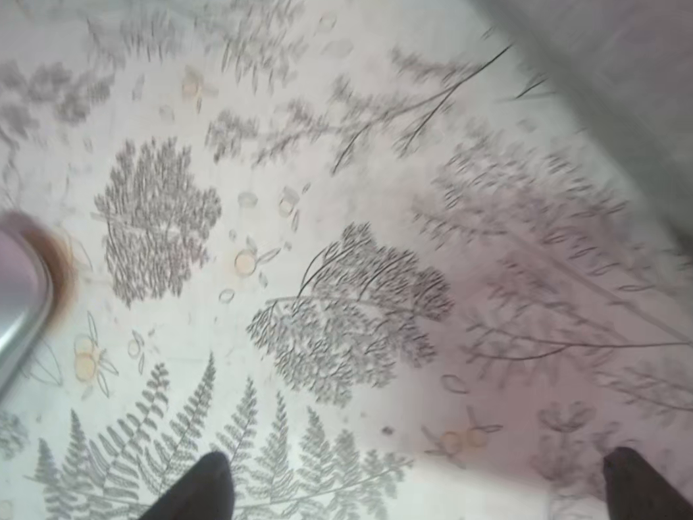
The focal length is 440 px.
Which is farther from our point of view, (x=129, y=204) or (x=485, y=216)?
(x=129, y=204)

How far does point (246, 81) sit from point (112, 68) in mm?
65

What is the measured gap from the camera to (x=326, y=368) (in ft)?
0.54

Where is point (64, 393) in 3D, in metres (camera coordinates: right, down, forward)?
(-0.110, 0.049, 0.202)

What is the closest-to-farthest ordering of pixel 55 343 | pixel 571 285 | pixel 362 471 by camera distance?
1. pixel 571 285
2. pixel 362 471
3. pixel 55 343

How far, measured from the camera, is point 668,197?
11.7cm

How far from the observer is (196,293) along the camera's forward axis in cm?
18.3

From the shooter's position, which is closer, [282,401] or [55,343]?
[282,401]

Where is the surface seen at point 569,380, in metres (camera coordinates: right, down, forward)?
(0.071, 0.036, 0.133)

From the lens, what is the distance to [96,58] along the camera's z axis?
0.679ft

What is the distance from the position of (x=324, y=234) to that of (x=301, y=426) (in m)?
0.06

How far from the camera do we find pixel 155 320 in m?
0.19

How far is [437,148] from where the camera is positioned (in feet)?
0.50

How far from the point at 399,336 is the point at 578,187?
0.08m

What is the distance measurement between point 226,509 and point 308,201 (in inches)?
3.79

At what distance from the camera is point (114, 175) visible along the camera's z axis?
0.20 m

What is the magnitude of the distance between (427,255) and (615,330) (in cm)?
6.4

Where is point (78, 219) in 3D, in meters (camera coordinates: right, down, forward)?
(-0.109, -0.017, 0.205)

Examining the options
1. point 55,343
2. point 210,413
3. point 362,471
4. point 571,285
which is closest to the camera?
point 571,285

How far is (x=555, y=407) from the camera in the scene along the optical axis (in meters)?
0.14

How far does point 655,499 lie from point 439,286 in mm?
86

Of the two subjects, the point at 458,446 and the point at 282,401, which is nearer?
the point at 458,446

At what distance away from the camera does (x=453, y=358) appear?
147 mm
